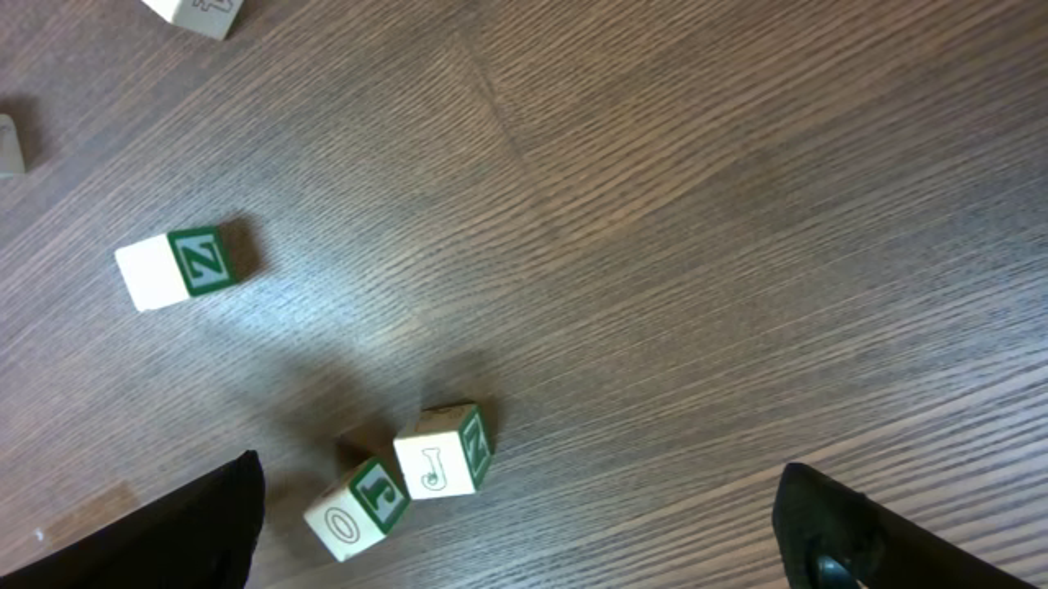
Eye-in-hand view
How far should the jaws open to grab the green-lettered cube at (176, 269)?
1.1 in
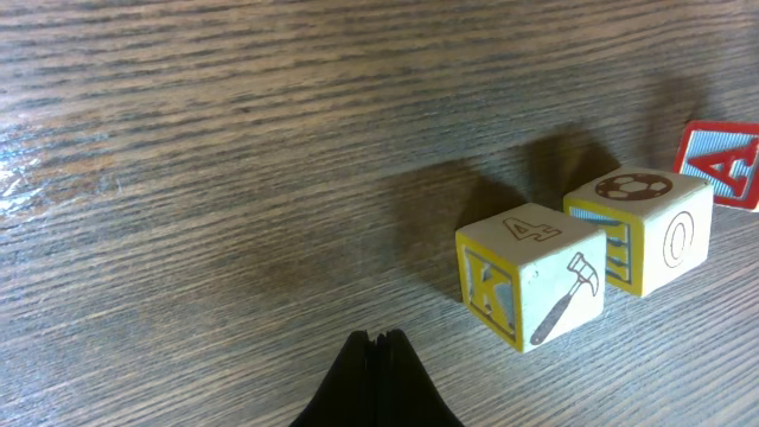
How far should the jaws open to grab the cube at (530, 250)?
1.7 in
